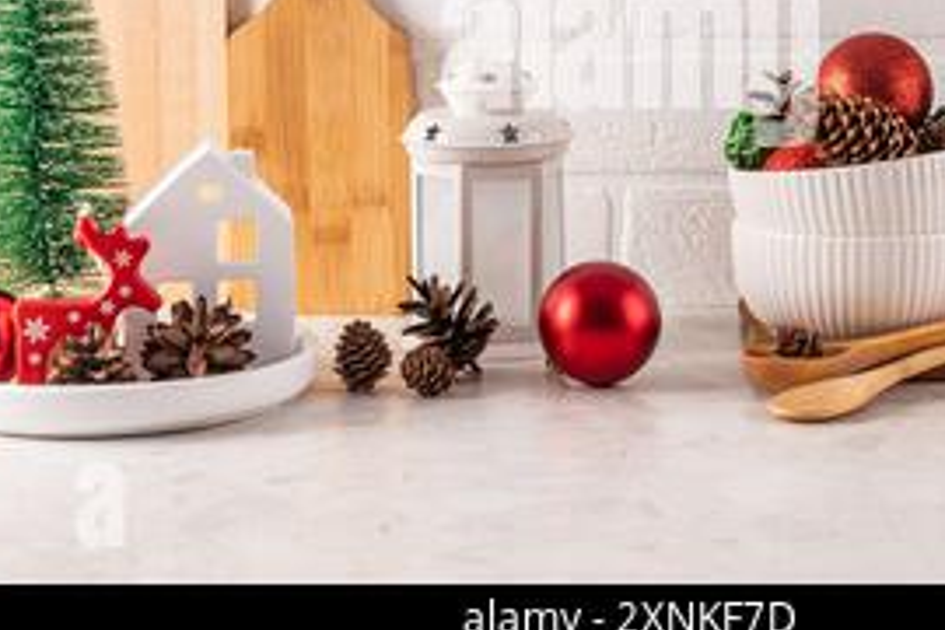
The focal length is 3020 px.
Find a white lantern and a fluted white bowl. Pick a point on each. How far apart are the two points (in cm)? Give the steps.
White lantern: at (488, 190), depth ≈ 168.9 cm
Fluted white bowl: at (869, 197), depth ≈ 164.6 cm
Difference in the image plane ≈ 21.0 cm
Depth difference = 168.9 − 164.6 = 4.3 cm
Straight-line distance = √(difference in the image plane² + depth difference²) = √(21.0² + 4.3²) = 21.4 cm
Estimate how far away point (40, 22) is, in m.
1.72
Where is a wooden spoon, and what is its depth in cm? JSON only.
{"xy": [894, 344], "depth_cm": 163.8}
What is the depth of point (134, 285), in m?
1.58
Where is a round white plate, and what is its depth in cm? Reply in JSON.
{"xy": [117, 400], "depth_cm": 153.1}
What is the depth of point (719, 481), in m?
1.47
